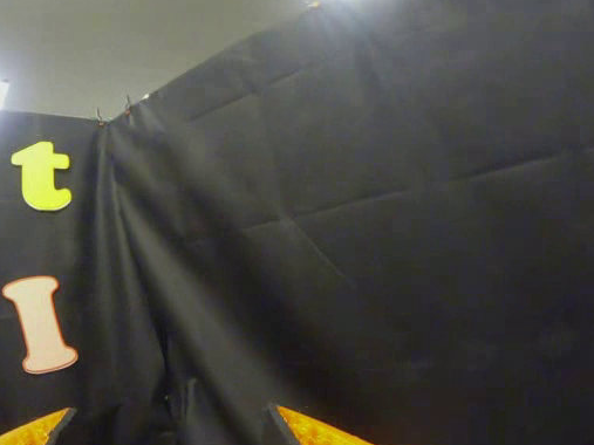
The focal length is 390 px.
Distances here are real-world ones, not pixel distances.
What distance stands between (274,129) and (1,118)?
91.0cm

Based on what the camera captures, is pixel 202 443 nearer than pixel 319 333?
No

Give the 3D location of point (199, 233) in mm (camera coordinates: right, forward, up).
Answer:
(-238, 898, -31)

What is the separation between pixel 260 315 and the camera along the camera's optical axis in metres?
0.778

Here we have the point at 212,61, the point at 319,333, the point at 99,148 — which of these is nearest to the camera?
the point at 319,333

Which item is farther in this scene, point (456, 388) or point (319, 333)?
point (319, 333)

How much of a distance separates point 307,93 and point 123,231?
72.8cm

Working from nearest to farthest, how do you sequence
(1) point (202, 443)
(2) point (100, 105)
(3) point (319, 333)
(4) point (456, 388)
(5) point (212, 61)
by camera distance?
(4) point (456, 388) → (3) point (319, 333) → (1) point (202, 443) → (5) point (212, 61) → (2) point (100, 105)

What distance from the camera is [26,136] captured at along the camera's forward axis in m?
0.970

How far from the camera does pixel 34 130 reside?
1008 mm

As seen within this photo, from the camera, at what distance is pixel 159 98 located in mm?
1103

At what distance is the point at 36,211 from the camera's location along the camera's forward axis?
911 millimetres

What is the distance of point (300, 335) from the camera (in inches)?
28.43

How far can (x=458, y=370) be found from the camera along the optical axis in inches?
22.28

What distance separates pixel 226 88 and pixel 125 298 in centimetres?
74.1

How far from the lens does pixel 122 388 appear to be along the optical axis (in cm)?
90.4

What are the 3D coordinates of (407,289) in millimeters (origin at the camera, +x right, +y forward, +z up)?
(200, 635, -125)

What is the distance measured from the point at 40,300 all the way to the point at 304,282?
0.707m

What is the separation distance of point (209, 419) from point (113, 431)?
32.0 cm

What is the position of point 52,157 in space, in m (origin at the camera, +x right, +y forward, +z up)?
(-0.787, 1.031, 0.269)

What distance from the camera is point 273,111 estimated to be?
832mm

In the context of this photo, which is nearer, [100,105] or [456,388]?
[456,388]

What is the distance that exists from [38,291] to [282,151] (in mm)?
763
